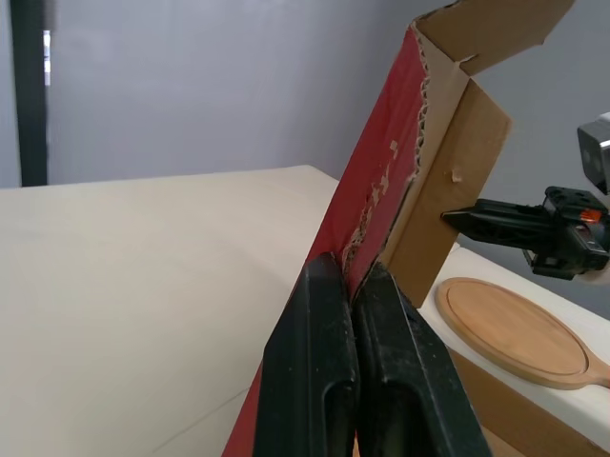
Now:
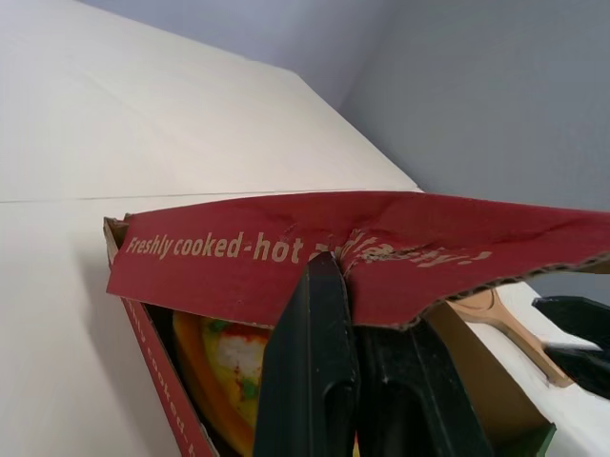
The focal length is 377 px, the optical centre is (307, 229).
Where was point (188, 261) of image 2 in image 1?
out of view
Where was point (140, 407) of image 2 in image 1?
out of view
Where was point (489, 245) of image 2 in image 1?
on the gripper
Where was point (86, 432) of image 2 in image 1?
out of view
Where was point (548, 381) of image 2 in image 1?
out of view
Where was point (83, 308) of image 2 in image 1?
out of view
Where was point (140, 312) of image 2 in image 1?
out of view
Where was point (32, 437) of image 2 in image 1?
out of view
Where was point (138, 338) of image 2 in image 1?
out of view
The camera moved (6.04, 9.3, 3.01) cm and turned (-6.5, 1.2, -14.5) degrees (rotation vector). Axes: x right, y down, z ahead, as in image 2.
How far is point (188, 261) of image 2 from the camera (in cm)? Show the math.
Match in image 1: out of view, so can't triangulate
Estimated depth ≈ 14.0 cm
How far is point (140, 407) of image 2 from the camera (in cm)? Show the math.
Match in image 1: out of view, so can't triangulate
Estimated depth ≈ 17.0 cm
